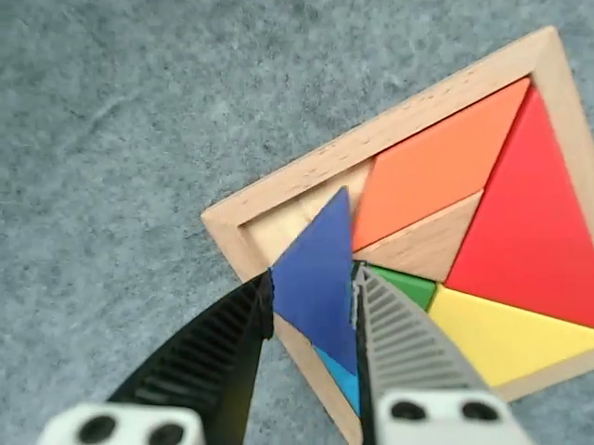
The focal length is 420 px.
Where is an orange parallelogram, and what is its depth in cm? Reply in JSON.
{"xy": [436, 167], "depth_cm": 13.1}
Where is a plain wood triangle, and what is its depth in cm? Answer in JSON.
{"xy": [422, 245], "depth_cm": 14.0}
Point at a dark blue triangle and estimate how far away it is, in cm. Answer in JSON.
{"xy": [320, 279], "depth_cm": 12.8}
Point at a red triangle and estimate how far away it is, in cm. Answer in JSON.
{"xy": [529, 213], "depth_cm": 13.5}
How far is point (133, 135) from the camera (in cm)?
14.3
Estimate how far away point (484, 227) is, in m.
0.14
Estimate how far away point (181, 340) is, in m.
0.10
